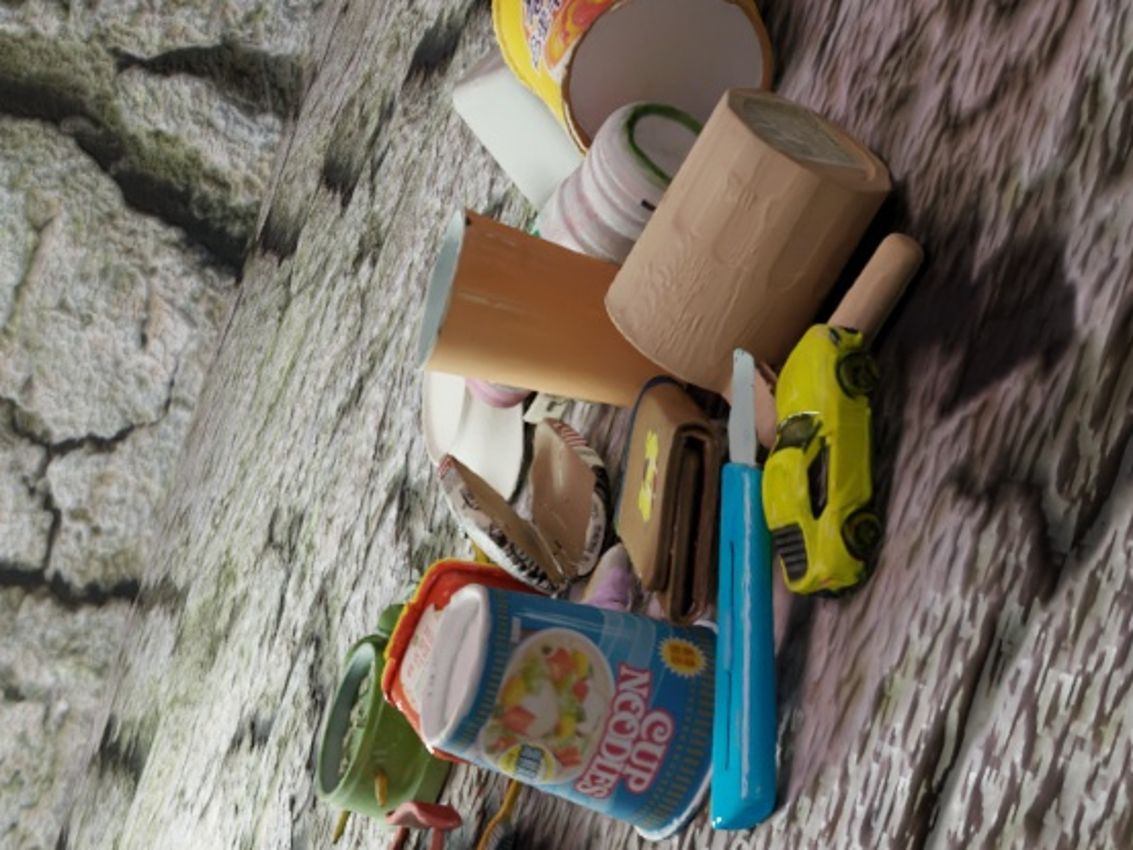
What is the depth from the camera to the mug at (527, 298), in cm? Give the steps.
Opposite edges: (422, 323), (664, 371)
True size parallel to the image plane ≈ 11.6 cm
Size in pixels = sqrt((664 - 422)^2 + (371 - 323)^2) = 247 px
Focal length ≈ 1880 px
Distance = focal length * true size / size in pixels = 1880 * 11.6 / 247 = 88.3 cm
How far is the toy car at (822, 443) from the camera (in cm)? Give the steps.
Opposite edges: (815, 325), (824, 595)
True size parallel to the image plane ≈ 10.3 cm
Size in pixels = sqrt((824 - 815)^2 + (595 - 325)^2) = 270 px
Distance = focal length * true size / size in pixels = 1880 * 10.3 / 270 = 71.7 cm
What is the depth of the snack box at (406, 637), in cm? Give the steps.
Opposite edges: (500, 568), (388, 705)
True size parallel to the image plane ≈ 9.2 cm
Size in pixels = sqrt((500 - 388)^2 + (705 - 568)^2) = 177 px
Distance = focal length * true size / size in pixels = 1880 * 9.2 / 177 = 97.7 cm
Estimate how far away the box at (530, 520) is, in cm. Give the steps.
Opposite edges: (544, 418), (546, 596)
True size parallel to the image plane ≈ 9.3 cm
Size in pixels = sqrt((546 - 544)^2 + (596 - 418)^2) = 178 px
Distance = focal length * true size / size in pixels = 1880 * 9.3 / 178 = 98.2 cm
